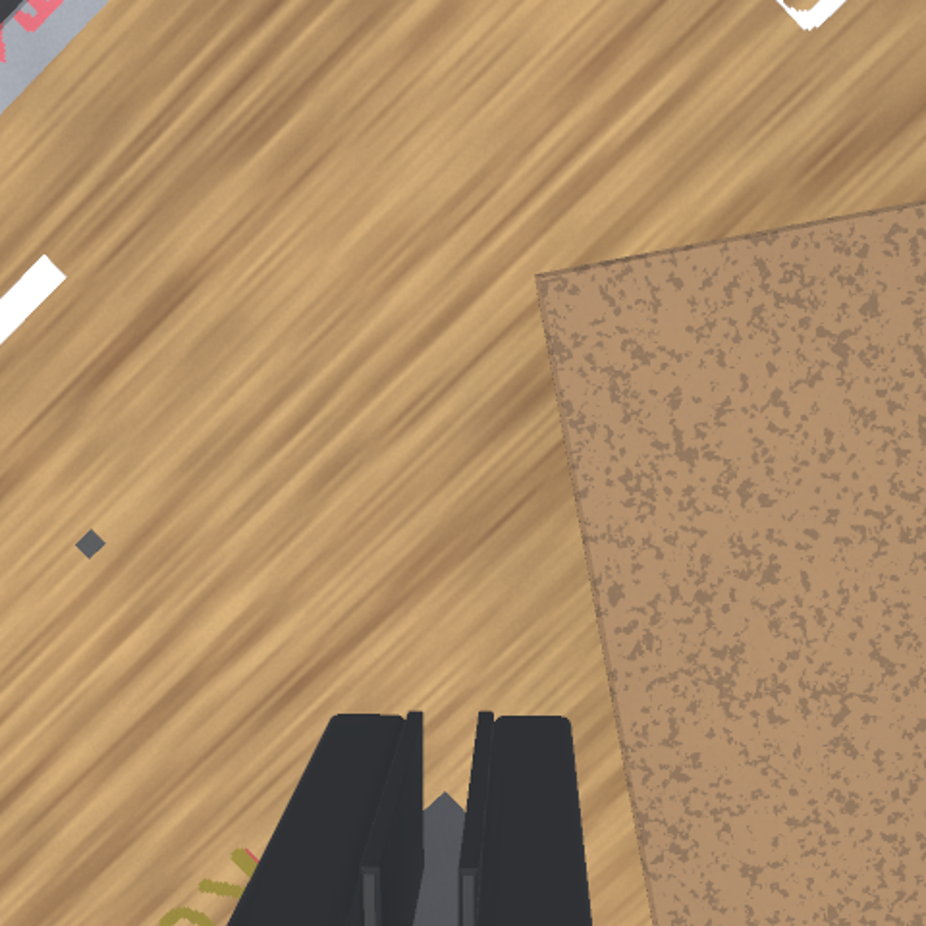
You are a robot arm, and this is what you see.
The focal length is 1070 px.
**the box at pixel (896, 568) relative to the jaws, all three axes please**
Right: 65 millimetres, up: 26 millimetres and forward: 19 millimetres.

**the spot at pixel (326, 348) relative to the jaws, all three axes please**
Left: 32 millimetres, up: 57 millimetres and forward: 89 millimetres.

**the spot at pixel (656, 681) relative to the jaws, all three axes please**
Right: 30 millimetres, up: 9 millimetres and forward: 19 millimetres.

